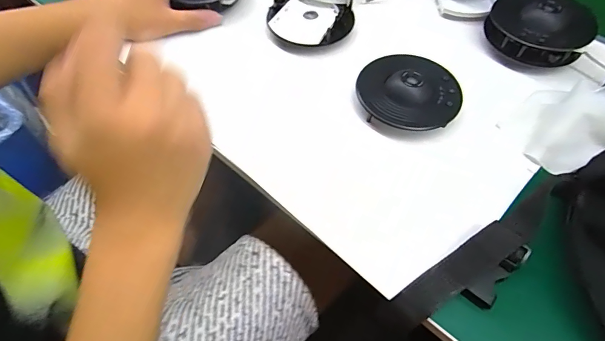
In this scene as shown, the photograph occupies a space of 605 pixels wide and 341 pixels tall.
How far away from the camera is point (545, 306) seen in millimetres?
255

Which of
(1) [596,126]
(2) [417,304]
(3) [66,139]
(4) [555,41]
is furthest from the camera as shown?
(2) [417,304]

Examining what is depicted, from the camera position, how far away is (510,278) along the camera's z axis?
26.3cm

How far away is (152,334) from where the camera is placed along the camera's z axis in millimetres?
251

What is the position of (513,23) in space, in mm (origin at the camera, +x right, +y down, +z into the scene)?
(215, -149, 385)

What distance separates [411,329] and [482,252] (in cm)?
27.0

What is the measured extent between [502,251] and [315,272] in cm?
31.3

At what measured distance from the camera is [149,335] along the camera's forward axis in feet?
0.820

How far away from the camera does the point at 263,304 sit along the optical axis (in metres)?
0.371

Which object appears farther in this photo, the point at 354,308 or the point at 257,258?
the point at 354,308

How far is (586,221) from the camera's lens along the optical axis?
29.8 cm

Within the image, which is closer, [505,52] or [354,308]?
[505,52]

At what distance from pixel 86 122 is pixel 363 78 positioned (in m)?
0.258

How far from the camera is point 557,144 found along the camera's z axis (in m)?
0.329

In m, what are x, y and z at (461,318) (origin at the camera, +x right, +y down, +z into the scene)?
(0.109, 0.102, 0.253)

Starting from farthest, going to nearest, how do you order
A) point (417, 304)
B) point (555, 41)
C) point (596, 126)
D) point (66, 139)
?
point (417, 304) → point (555, 41) → point (596, 126) → point (66, 139)

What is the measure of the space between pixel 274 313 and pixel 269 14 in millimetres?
323

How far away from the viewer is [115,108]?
0.651 feet

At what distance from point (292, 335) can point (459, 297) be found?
0.206 meters

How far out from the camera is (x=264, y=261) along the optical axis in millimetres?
389

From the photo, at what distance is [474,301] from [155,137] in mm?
238

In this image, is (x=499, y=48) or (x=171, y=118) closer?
(x=171, y=118)

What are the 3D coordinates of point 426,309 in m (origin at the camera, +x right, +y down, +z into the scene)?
(0.161, 0.182, 0.480)
